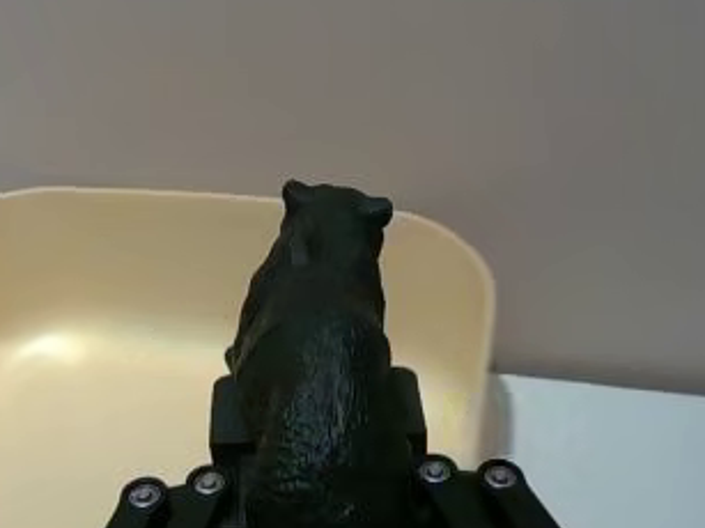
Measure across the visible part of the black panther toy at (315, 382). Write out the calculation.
Physical size ≈ 2.5 cm
Edges: (239, 388), (386, 378)
Size in the image = √((386 - 239)² + (388 - 378)²) = 147 px
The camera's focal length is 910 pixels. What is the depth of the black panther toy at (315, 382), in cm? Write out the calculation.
Depth = focal length · physical size / size in the image = 910 · 2.5 / 147 = 15.5 cm
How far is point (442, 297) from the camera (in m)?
0.342
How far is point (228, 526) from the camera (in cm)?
14.4
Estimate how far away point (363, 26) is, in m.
0.303
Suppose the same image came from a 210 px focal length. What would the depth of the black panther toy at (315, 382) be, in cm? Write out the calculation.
Depth = focal length · physical size / size in the image = 210 · 2.5 / 147 = 3.6 cm
